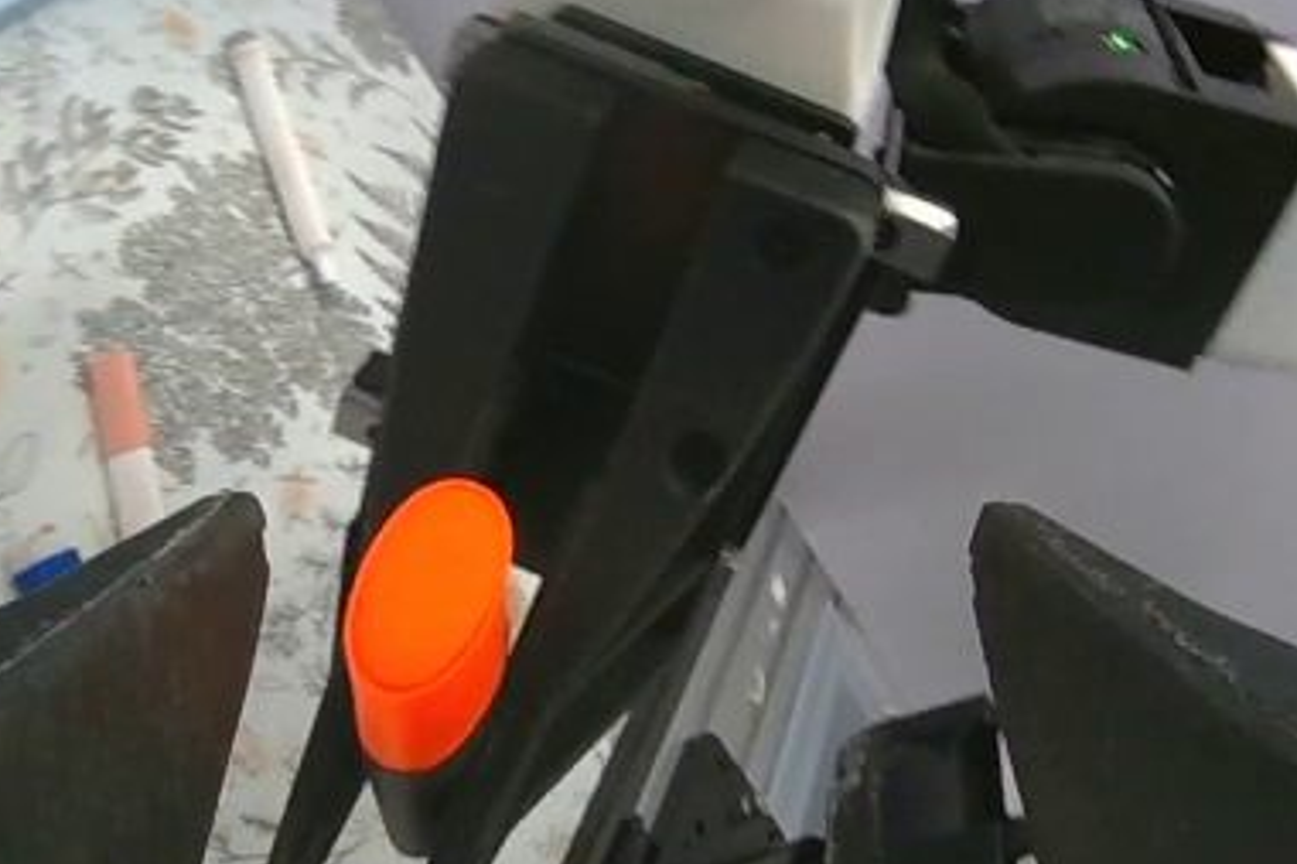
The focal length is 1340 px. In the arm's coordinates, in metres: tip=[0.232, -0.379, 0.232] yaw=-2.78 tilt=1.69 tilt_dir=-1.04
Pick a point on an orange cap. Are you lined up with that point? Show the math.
Orange cap: at (431, 592)
Going straight down, the gripper lands at: (535, 572)
Offset right in the image ≈ -0.010 m
Offset up in the image ≈ -0.007 m
Image right, in the arm's axes = (cos(yaw), sin(yaw)) = (cos(-2.78), sin(-2.78)) = (-0.935, -0.354)
Image up, in the arm's axes = (-sin(yaw), cos(yaw)) = (0.354, -0.935)
Move = offset right × image right + offset up × image up = -0.010 × (-0.935, -0.354) + (-0.007) × (0.354, -0.935) = (0.007, 0.010) m
Target = tip + move = (0.232, -0.379) + (0.007, 0.010) = (0.239, -0.369) m
Length of the move = √(0.007² + 0.010²) = 0.012 m
Lined up (within 0.02 m)? 0.012 < 0.02, so yes
